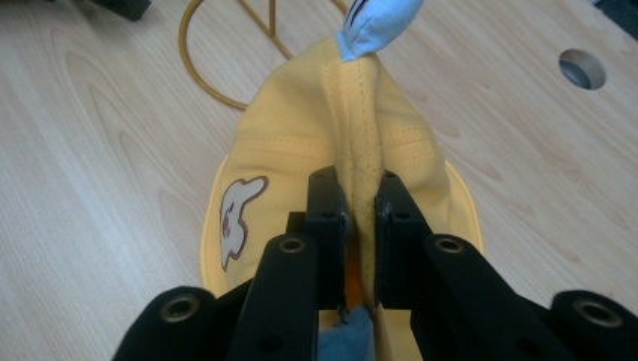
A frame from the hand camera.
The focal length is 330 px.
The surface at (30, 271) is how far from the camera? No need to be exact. Close to 0.21 meters.
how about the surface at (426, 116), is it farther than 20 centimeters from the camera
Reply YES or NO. YES
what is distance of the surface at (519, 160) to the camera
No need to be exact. The camera is 0.28 meters from the surface at (519, 160).
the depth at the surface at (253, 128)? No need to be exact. Somewhere near 0.16 meters.
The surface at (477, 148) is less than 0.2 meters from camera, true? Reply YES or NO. NO
